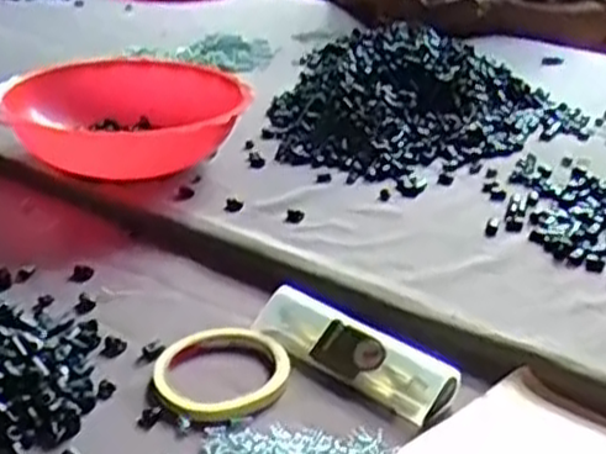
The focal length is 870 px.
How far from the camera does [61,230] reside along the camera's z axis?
79.6cm

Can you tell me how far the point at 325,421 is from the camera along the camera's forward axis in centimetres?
55.5

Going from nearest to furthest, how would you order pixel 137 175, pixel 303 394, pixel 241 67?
1. pixel 303 394
2. pixel 137 175
3. pixel 241 67

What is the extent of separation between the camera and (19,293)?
0.69 meters

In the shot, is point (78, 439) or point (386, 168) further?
point (386, 168)

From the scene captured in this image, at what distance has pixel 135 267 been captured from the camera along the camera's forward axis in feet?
2.43

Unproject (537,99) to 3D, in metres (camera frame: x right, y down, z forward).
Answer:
(0.313, -0.171, 1.156)

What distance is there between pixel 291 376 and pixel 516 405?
15.1 cm

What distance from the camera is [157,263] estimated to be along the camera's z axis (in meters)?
0.74

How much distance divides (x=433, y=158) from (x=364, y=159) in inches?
3.17

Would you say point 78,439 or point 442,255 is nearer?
point 78,439

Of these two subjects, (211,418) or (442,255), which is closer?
(211,418)

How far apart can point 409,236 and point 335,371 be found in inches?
8.57

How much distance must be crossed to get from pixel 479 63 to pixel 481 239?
476 mm

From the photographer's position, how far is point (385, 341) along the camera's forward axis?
60.2 centimetres

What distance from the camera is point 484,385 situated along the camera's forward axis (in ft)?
1.97

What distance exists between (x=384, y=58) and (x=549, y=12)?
471 millimetres

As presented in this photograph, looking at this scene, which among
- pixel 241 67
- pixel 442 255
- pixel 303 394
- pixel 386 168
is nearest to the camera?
pixel 303 394

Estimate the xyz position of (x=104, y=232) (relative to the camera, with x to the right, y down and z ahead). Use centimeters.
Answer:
(-18.1, 0.5, 78.6)

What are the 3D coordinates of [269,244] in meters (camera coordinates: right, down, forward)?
(-0.028, 0.015, 0.733)

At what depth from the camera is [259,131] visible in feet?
3.27

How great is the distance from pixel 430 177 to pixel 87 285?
0.38 m

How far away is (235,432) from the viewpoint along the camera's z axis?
1.768 feet
